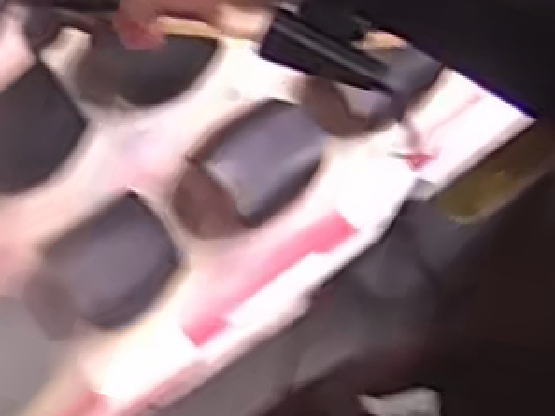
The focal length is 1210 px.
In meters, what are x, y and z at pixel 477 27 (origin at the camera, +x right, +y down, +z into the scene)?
(0.101, -0.092, 0.622)

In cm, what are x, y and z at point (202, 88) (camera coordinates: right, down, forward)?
(-5.8, -9.4, 95.2)

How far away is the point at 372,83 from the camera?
2.208ft

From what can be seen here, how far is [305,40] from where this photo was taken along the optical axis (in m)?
0.661

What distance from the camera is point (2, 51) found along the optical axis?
3.003ft

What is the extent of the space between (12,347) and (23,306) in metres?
0.029

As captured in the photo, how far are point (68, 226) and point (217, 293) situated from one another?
120mm

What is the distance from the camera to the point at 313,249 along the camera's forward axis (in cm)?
93.9

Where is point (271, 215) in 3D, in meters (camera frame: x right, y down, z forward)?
(-0.005, 0.005, 0.930)

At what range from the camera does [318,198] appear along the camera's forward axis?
3.084 ft

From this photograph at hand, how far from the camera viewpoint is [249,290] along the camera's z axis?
91.0cm

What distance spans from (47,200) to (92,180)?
0.038 m

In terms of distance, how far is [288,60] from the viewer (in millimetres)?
661

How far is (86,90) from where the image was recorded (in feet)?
3.029

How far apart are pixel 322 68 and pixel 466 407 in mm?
267

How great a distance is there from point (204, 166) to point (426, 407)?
469 mm

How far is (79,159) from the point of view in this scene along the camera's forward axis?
2.972 ft
